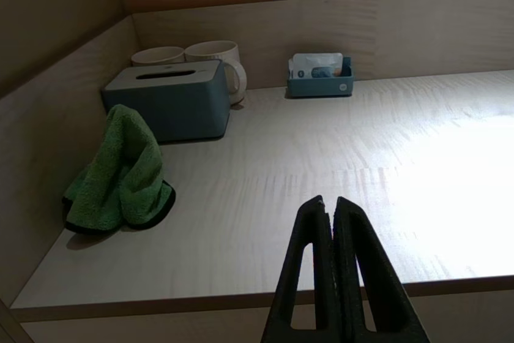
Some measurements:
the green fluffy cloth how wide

Around 9.6 cm.

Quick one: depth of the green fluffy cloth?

Around 43.6 cm.

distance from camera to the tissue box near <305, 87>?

Around 69.7 cm.

